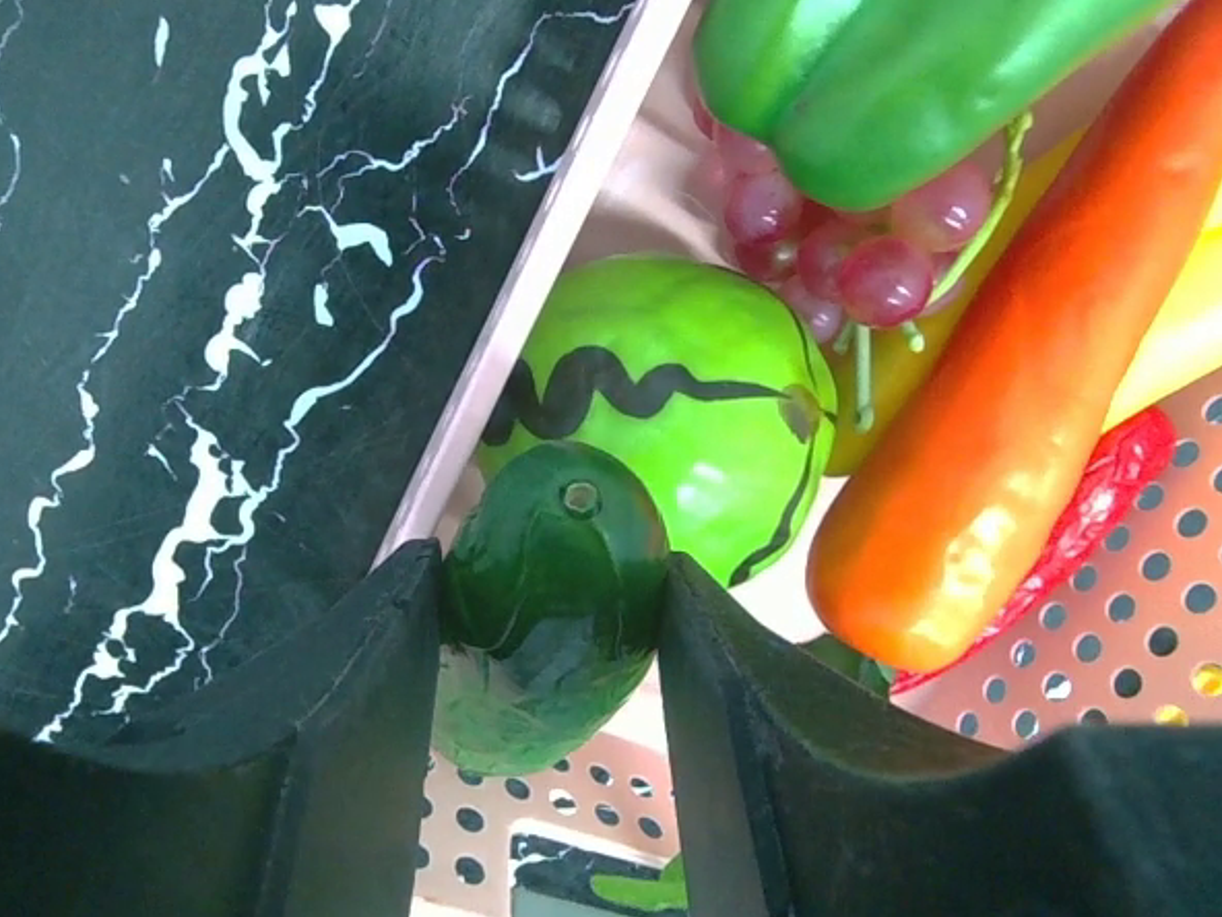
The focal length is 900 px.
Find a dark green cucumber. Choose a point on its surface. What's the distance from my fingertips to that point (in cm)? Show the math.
Where the fingertips would meet: at (547, 569), depth ~ 14.9 cm
Dark green cucumber: at (556, 562), depth ~ 12.6 cm
Forward = object depth - fingertip depth = 12.6 - 14.9 = -2.3 cm
Right of the fingertips ~ 0.2 cm
Down from the fingertips ~ -0.4 cm
Total distance = sqrt(forward**2 + right**2 + down**2) = sqrt((-2.3)**2 + 0.2**2 + (-0.4)**2) = 2.3 cm
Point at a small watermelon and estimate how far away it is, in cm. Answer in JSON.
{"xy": [671, 372], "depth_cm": 16.9}
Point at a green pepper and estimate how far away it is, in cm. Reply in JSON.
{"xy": [872, 60], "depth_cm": 13.0}
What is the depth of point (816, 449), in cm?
18.0
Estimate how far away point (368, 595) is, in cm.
11.5
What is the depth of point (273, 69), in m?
0.207
